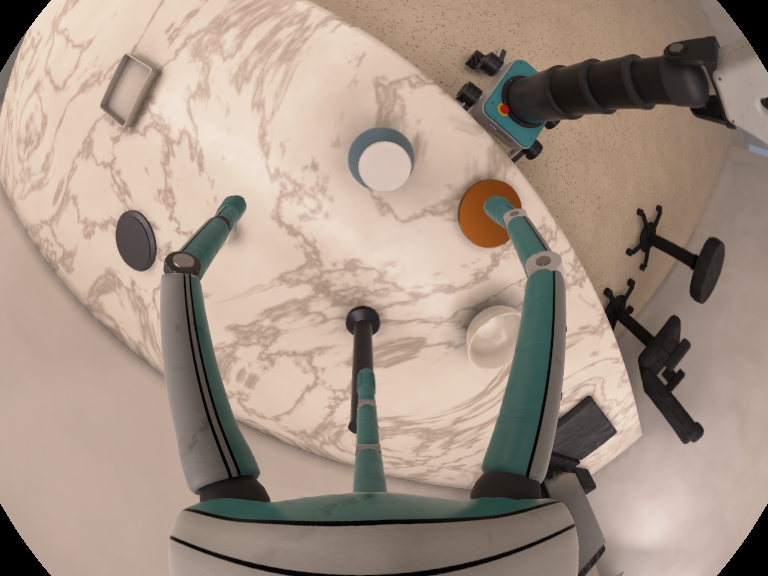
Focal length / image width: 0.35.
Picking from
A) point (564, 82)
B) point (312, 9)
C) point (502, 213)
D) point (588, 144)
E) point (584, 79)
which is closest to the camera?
point (502, 213)

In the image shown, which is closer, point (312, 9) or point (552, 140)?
point (312, 9)

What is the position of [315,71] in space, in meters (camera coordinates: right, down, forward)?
(-0.082, -0.259, 0.236)

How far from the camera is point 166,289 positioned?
0.062 metres

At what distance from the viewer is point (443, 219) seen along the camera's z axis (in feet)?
1.100

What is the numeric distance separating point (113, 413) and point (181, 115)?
0.555 meters

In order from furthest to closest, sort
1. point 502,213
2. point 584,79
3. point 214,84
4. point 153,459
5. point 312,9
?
point 584,79 > point 153,459 > point 214,84 > point 312,9 > point 502,213

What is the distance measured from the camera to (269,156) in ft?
0.923

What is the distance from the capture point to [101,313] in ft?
1.185

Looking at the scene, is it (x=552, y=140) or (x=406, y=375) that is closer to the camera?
(x=406, y=375)

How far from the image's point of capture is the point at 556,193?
1.198m

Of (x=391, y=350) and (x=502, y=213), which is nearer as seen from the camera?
(x=502, y=213)

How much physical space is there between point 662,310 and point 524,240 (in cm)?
286.0

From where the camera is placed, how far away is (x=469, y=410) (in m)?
0.534

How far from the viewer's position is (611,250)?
4.529 feet

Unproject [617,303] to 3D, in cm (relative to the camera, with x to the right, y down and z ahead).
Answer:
(187.2, 12.4, 154.5)

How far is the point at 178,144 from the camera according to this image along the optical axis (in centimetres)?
25.2

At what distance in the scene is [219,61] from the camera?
0.680ft

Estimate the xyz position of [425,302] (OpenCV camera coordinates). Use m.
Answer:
(0.062, 0.022, 0.392)

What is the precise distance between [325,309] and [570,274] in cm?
41.9

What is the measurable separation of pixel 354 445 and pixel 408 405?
20.5 cm

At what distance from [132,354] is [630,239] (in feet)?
8.680

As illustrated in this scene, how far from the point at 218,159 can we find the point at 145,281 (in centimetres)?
27.1
